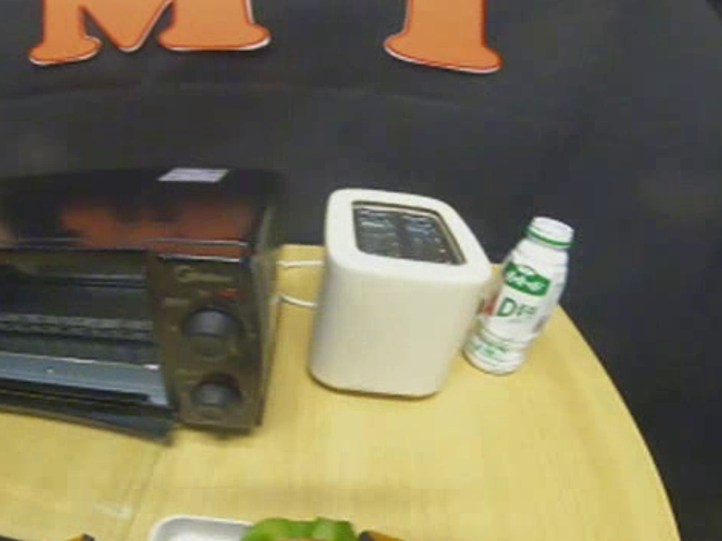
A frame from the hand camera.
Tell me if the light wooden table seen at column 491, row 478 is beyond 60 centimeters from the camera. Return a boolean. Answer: False
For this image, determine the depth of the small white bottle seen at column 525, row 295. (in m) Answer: ~0.442 meters.
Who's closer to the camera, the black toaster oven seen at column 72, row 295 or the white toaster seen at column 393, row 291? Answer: The white toaster.
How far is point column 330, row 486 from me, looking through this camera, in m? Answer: ~0.339 meters.
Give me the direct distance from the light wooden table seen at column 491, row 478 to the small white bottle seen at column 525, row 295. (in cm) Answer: ~18.4 centimeters.
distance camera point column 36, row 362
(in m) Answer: ~0.374 meters.
